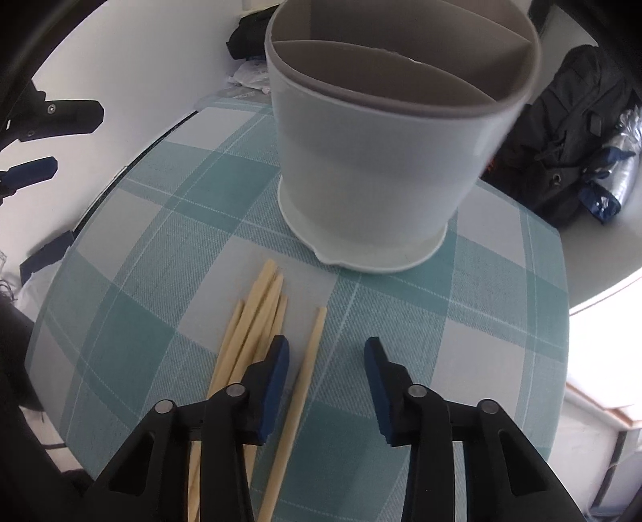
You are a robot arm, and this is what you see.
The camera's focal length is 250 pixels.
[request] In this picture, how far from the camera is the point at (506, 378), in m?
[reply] 0.127
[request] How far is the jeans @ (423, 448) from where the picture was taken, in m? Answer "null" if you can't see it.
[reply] null
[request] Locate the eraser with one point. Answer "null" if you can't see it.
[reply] null
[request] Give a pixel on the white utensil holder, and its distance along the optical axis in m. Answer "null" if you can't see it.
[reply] (373, 161), 0.085 m
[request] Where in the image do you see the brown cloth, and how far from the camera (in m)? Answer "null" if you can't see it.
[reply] null
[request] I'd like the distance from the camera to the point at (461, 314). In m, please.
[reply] 0.145
